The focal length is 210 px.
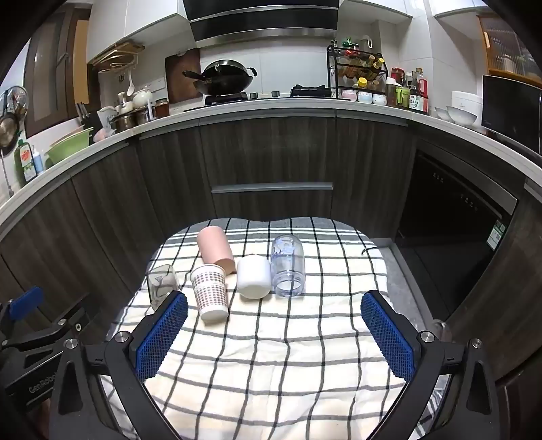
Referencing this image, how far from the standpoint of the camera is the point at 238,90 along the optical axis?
0.920 meters

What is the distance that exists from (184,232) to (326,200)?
0.684 m

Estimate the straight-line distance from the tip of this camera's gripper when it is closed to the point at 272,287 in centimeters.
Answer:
29.9

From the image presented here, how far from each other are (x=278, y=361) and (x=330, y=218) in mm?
869

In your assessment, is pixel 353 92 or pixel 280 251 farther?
pixel 353 92

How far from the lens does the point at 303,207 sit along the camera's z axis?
1.028 m

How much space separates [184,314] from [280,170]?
89.3 cm

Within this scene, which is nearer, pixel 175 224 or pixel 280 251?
pixel 280 251

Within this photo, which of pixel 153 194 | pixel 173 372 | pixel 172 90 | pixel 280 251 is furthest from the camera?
pixel 172 90

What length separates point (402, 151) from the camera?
0.806 meters

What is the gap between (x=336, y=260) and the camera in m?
0.470

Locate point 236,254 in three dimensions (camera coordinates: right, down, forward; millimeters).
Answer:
(-94, 54, 510)

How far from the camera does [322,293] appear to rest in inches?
15.71

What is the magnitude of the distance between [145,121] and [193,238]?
1164 mm

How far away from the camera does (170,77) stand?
41.11 inches

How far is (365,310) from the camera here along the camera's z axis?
0.099 metres

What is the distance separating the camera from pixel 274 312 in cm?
37.0

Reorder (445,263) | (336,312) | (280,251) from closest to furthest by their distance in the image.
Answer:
1. (336,312)
2. (280,251)
3. (445,263)

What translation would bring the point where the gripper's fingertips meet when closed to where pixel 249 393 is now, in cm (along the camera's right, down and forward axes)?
(-3.9, 20.5, 11.3)

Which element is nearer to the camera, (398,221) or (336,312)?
(336,312)

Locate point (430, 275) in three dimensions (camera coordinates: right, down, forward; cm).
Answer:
(68.2, 18.6, 71.1)

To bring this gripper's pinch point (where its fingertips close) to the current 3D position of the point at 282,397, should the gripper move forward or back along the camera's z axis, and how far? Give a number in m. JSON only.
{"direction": "forward", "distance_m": 0.107}

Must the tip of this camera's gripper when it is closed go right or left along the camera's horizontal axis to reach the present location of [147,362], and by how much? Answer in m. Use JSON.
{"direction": "left", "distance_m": 0.051}

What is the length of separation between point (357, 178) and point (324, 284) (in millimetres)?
688

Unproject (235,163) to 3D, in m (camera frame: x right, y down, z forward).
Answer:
(-0.177, -0.317, 0.910)

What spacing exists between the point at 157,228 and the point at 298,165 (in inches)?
34.45

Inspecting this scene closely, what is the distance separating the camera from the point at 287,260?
38.8 cm
